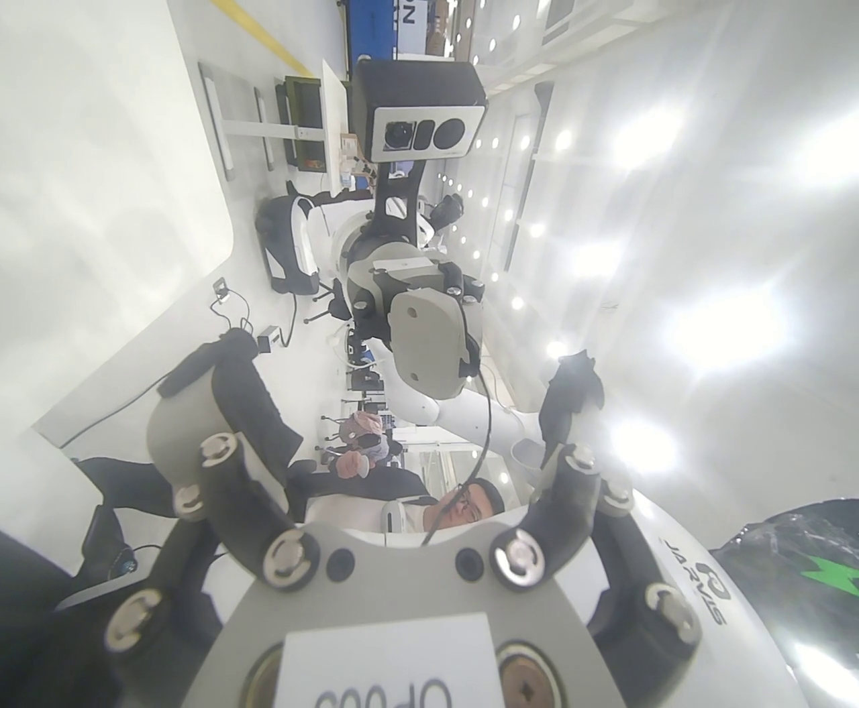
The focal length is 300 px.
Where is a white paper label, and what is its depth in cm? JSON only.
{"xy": [439, 662], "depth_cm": 4.6}
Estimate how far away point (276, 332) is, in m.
2.25
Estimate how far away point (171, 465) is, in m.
0.08
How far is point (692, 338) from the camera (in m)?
3.79
